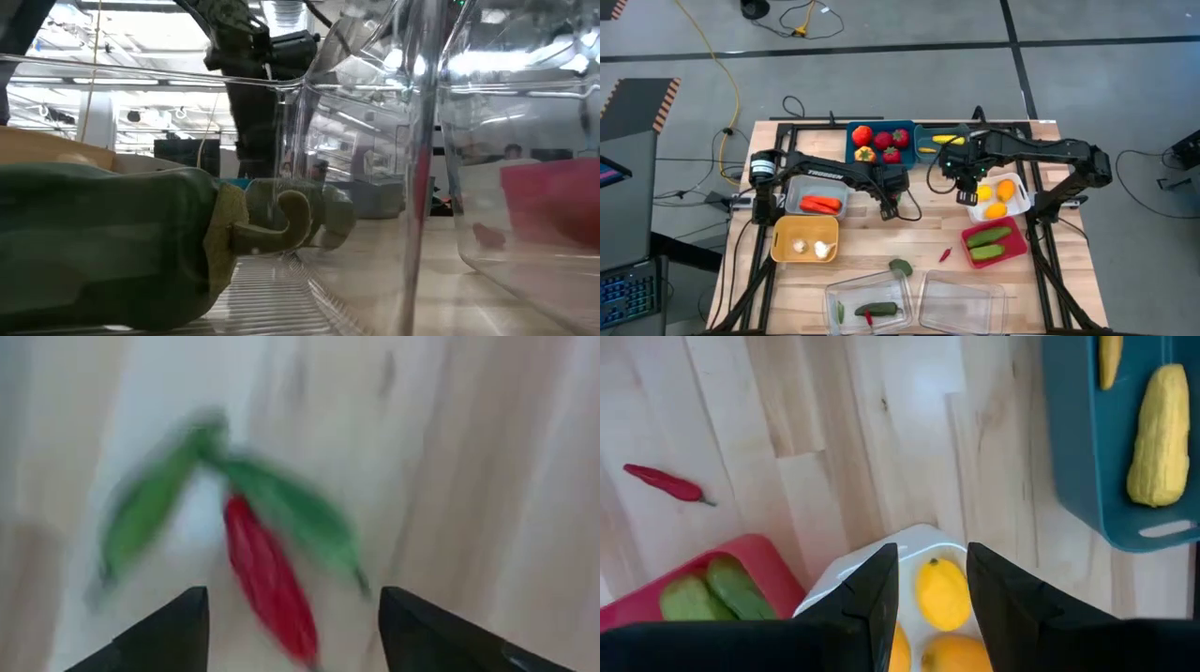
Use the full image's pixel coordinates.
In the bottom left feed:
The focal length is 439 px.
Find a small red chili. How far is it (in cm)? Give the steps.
Position in the image: (271, 579)
Endpoints: (230, 497), (308, 669)
Size in the image = √((308 - 230)² + (669 - 497)²) = 189 px
Real size ≈ 5.8 cm
Depth = focal length · real size / size in the image = 439 · 5.8 / 189 = 13.5 cm
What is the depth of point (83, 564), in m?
0.14
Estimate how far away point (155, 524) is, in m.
0.13
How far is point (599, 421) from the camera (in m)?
0.13
